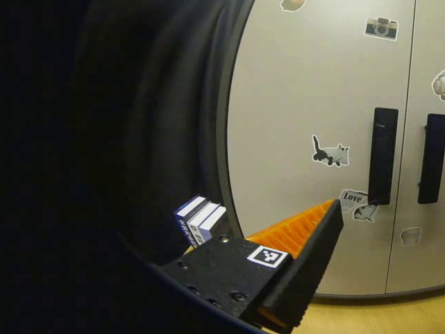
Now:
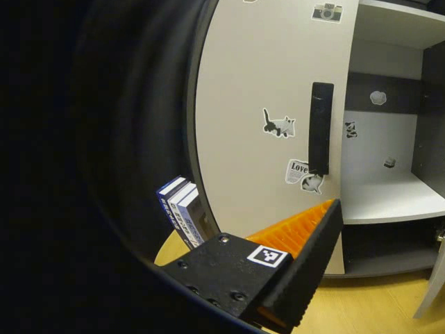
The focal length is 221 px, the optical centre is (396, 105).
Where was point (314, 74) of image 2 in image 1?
[370, 96]
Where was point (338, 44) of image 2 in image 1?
[396, 64]
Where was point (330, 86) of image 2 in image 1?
[394, 112]
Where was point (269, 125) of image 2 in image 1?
[319, 153]
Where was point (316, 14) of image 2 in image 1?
[369, 29]
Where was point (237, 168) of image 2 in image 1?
[278, 199]
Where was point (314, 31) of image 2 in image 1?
[368, 48]
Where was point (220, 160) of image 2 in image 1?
[257, 190]
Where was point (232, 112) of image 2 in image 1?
[272, 137]
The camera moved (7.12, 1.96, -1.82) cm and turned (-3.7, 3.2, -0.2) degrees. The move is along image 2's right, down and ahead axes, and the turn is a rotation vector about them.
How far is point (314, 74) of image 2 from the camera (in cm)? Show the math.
Match in image 1: (370, 96)
Lens distortion: too large to triangulate
Estimated depth: about 31.0 cm
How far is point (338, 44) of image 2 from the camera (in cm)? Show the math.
Match in image 1: (396, 64)
Lens distortion: too large to triangulate
Estimated depth: about 31.9 cm
